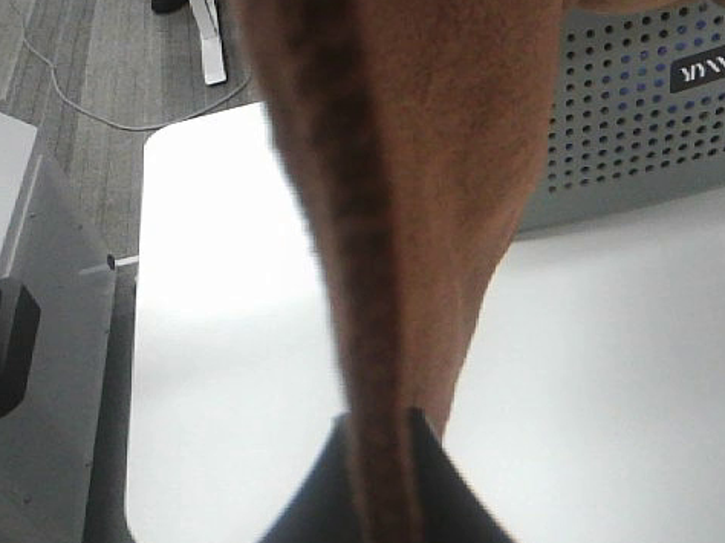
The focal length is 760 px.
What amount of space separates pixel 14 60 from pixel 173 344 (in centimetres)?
208.2

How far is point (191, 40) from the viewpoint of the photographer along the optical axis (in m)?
2.093

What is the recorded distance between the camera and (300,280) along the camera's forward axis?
1.432ft

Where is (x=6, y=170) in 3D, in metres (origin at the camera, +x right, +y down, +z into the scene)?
(-0.529, -0.150, 1.158)

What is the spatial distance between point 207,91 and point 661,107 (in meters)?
1.687

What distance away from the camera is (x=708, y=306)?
37.7cm

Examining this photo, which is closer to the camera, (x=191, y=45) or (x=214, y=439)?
(x=214, y=439)

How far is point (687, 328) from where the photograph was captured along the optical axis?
37.2 centimetres

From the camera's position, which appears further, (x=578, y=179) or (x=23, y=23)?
(x=23, y=23)

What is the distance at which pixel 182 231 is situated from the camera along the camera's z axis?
0.478 metres

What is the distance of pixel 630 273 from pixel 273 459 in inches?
8.08

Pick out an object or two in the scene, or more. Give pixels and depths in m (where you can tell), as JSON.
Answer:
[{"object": "grey basket", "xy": [682, 100], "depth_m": 0.374}, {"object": "towel", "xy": [407, 159]}]

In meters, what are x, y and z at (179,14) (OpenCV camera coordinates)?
(-0.518, -0.729, 2.192)

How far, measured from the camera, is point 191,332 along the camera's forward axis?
16.78 inches

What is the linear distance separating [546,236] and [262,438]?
0.615 ft

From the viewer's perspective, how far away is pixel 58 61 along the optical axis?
2.149m

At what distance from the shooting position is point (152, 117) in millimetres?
1905

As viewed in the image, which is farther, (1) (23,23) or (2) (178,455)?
(1) (23,23)
